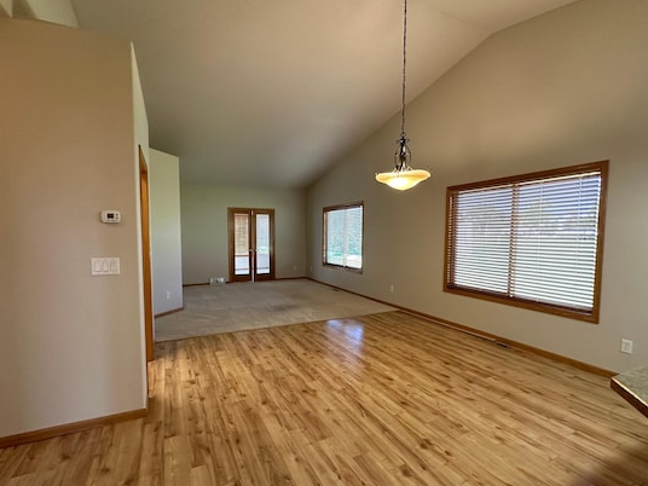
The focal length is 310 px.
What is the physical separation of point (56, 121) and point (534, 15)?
475 cm

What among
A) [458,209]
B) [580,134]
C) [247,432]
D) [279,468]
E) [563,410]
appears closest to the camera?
[279,468]

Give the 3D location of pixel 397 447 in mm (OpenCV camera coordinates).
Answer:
(469, 1335, 1997)

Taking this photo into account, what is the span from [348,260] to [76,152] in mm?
6001

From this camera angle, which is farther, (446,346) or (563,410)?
(446,346)

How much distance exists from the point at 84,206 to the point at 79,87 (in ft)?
2.57

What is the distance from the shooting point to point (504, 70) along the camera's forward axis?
13.2 feet

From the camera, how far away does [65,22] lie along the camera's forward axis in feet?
9.23

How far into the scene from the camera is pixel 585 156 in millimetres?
3332

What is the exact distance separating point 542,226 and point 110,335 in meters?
4.42

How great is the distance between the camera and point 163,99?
4508mm

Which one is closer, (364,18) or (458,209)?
(364,18)

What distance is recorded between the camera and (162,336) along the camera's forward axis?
4.07 m

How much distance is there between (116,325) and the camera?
7.11 ft

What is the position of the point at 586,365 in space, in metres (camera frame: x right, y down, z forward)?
(2.68, 1.26, 3.26)

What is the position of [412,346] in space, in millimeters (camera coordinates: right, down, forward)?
(1090, 1294, 3874)

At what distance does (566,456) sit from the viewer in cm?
196

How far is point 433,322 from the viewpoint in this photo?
492cm

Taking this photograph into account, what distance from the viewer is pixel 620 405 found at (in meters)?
2.55

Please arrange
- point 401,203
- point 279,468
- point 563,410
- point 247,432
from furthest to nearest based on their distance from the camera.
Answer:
1. point 401,203
2. point 563,410
3. point 247,432
4. point 279,468

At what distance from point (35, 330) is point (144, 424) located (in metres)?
0.97

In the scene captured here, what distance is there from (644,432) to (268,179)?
306 inches

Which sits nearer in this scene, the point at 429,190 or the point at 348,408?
the point at 348,408
